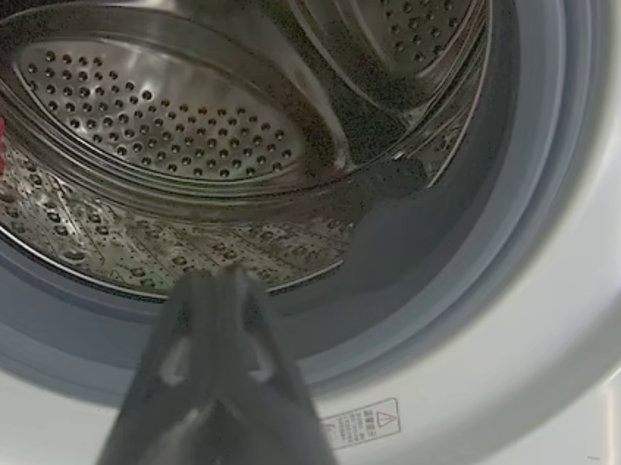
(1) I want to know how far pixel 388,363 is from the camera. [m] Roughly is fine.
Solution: Around 0.38 m
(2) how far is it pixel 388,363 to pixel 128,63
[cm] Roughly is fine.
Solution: Around 43 cm
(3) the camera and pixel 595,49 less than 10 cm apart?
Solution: No
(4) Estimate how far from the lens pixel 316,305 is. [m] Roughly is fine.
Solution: Around 0.42 m
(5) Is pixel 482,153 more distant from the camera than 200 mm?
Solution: Yes
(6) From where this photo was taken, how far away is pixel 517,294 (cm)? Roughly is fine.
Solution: Around 36 cm
